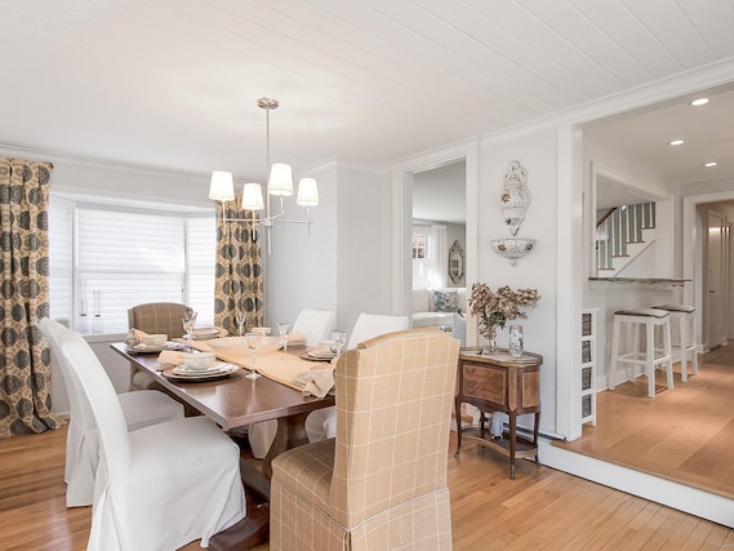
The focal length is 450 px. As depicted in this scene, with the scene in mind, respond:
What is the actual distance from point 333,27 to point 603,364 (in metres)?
3.78

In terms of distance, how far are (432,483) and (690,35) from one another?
224cm

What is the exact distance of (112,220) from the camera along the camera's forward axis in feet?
14.6

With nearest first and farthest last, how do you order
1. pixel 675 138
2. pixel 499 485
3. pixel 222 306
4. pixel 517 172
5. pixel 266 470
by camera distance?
pixel 266 470 → pixel 499 485 → pixel 517 172 → pixel 675 138 → pixel 222 306

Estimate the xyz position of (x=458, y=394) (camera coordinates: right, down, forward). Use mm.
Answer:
(612, 792, 3005)

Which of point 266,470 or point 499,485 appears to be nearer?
point 266,470

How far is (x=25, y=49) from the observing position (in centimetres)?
209

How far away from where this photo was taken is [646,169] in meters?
4.85

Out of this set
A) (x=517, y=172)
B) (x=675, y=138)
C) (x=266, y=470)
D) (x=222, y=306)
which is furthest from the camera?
(x=222, y=306)

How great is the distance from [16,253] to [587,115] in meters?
4.31

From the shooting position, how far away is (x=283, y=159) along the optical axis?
13.2 ft

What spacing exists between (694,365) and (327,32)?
16.6ft

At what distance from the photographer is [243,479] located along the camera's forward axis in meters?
2.41

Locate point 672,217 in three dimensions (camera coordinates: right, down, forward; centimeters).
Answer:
(369, -70, 542)

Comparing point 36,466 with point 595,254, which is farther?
point 595,254

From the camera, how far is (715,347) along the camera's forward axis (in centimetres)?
646

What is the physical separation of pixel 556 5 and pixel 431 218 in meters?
6.69

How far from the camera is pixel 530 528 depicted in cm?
216

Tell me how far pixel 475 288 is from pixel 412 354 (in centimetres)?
193

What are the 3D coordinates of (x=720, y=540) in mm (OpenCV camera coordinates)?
(1627, 1217, 2067)

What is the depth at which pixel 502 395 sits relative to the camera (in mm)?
2746

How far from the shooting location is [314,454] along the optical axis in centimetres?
181
